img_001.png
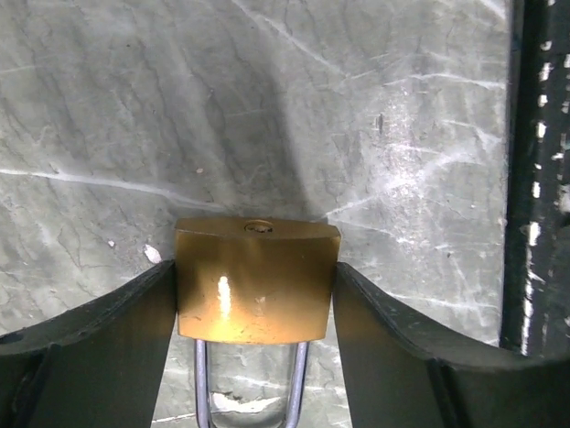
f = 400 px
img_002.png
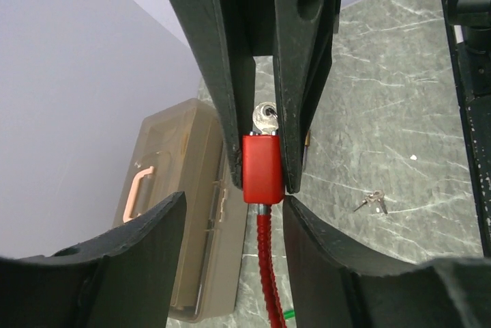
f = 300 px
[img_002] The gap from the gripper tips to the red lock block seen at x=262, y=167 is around 1.1in.
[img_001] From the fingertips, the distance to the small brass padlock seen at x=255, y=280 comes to 0.7in.
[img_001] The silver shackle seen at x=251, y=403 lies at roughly 7.2in from the camera.
